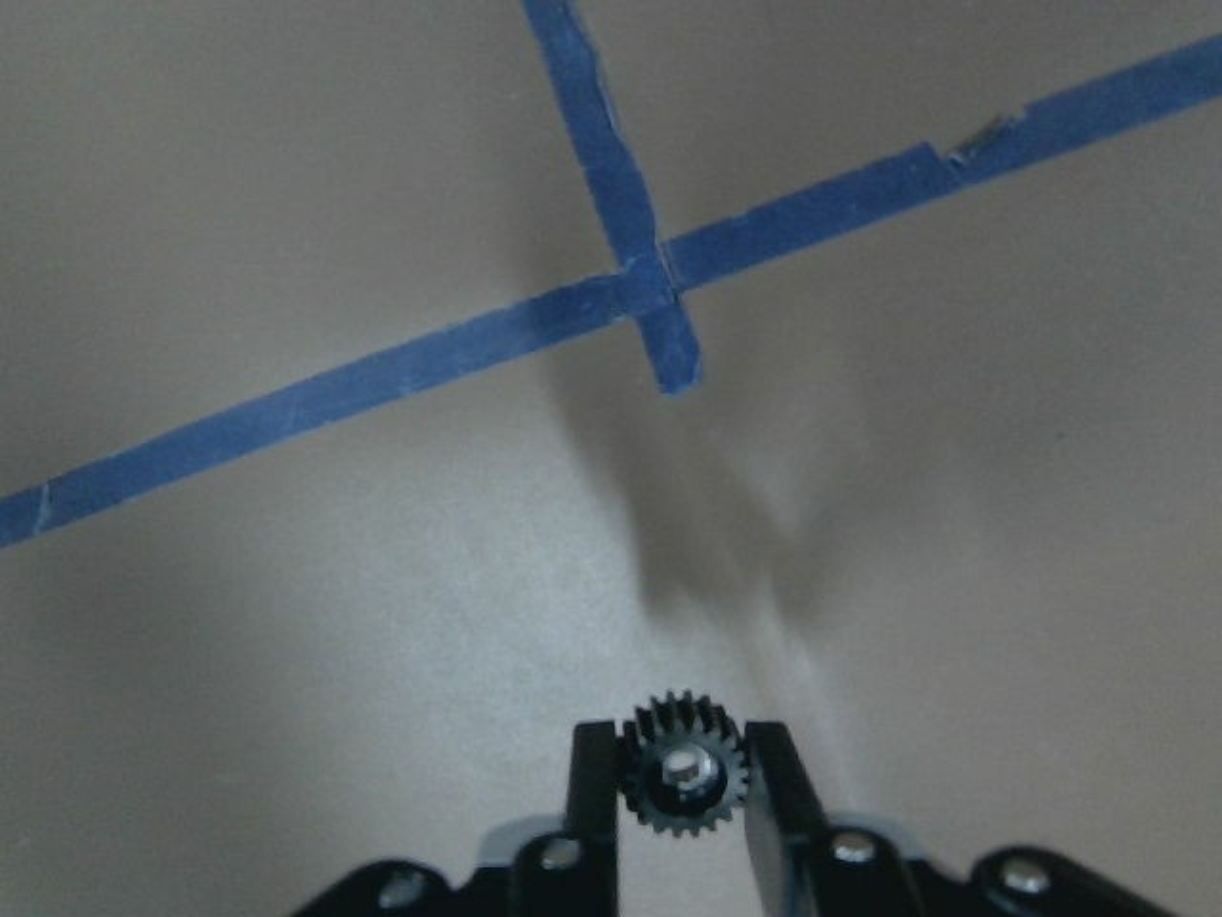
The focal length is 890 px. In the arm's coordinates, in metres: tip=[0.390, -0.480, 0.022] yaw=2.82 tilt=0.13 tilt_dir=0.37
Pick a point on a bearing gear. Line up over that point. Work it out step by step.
Bearing gear: at (682, 776)
Spot straight below the gripper: (680, 778)
Offset right in the picture ≈ 0.001 m
Offset up in the picture ≈ 0.003 m
Picture right, in the arm's axes = (cos(yaw), sin(yaw)) = (cos(2.82), sin(2.82)) = (-0.949, 0.316)
Picture up, in the arm's axes = (-sin(yaw), cos(yaw)) = (-0.316, -0.949)
Move = offset right × picture right + offset up × picture up = 0.001 × (-0.949, 0.316) + 0.003 × (-0.316, -0.949) = (-0.002, -0.003) m
Goal = tip + move = (0.390, -0.480) + (-0.002, -0.003) = (0.388, -0.483) m
Length of the move = √((-0.002)² + (-0.003)²) = 0.004 m
Lined up to begin with (within 0.02 m)? 0.004 < 0.02, so yes
